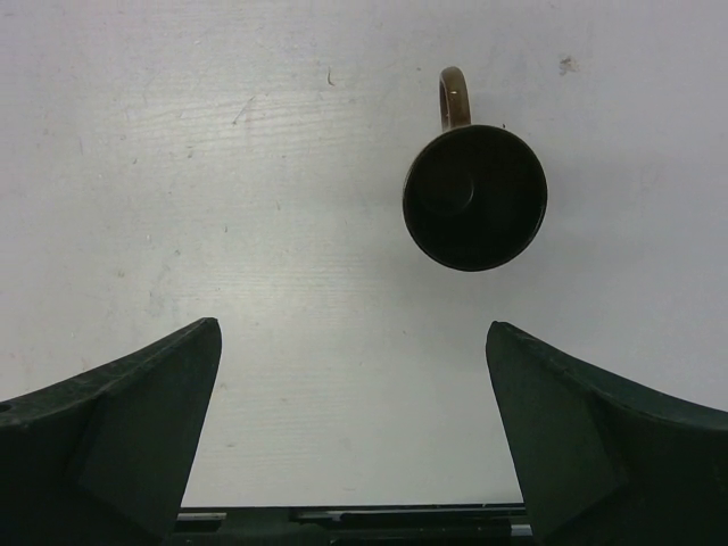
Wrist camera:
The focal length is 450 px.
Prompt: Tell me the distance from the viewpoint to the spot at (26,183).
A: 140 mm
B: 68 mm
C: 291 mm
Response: C

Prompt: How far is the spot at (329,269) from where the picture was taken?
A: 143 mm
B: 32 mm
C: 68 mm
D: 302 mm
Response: D

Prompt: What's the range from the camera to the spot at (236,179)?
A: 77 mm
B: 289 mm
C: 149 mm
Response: B

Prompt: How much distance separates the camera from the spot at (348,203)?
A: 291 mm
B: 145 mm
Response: A

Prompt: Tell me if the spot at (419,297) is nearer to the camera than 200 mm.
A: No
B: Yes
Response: A

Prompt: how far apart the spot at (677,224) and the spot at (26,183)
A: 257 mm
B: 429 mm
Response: B

